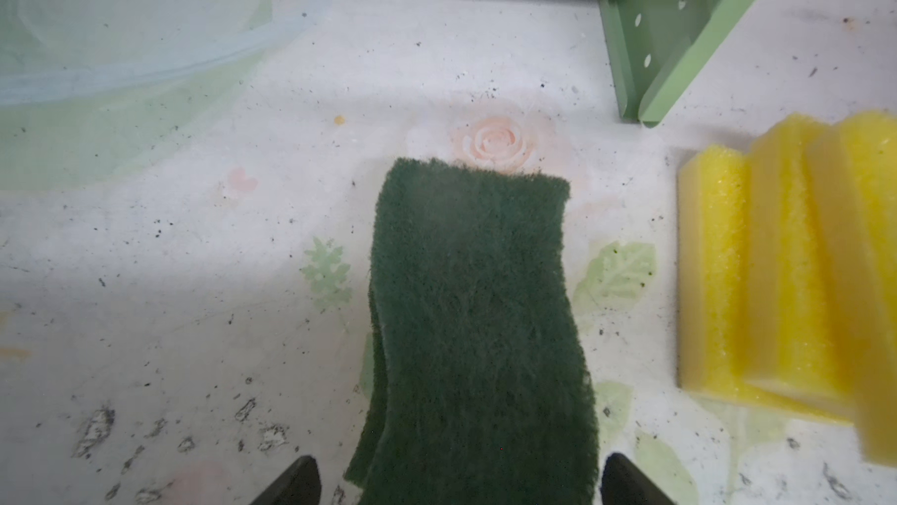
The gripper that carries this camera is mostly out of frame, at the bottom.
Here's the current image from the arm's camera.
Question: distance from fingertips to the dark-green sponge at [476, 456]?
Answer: 7 mm

